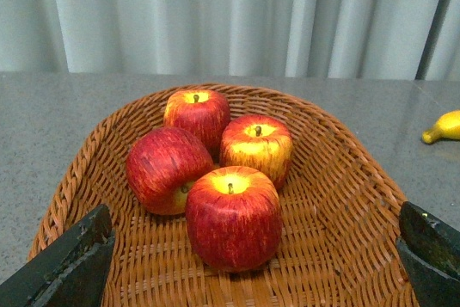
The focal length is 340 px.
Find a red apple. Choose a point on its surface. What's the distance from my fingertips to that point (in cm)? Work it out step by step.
Where the fingertips would meet: at (248, 208), depth ≈ 10.2 cm
Red apple: at (257, 141), depth ≈ 28.8 cm
Forward = object depth − fingertip depth = 28.8 − 10.2 = 18.6 cm
Right of the fingertips ≈ 2.4 cm
Down from the fingertips ≈ -1.7 cm
Distance = √(forward² + right² + down²) = √(18.6² + 2.4² + (-1.7)²) = 18.8 cm
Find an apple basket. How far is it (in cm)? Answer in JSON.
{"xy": [334, 280], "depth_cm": 24.1}
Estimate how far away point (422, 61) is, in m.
0.641
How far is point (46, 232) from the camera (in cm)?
20.6
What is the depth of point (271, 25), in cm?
61.9
